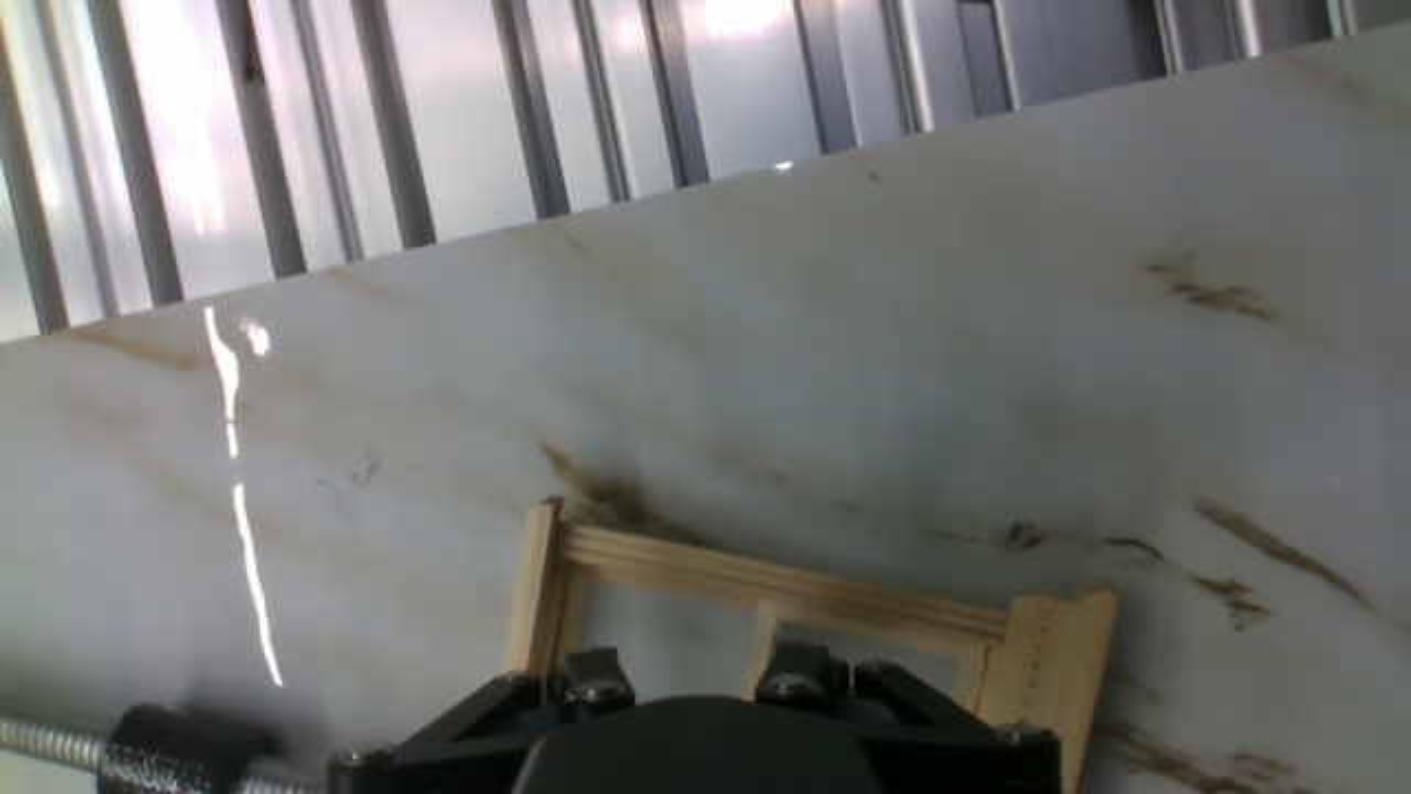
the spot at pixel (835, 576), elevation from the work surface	0.0 centimeters.
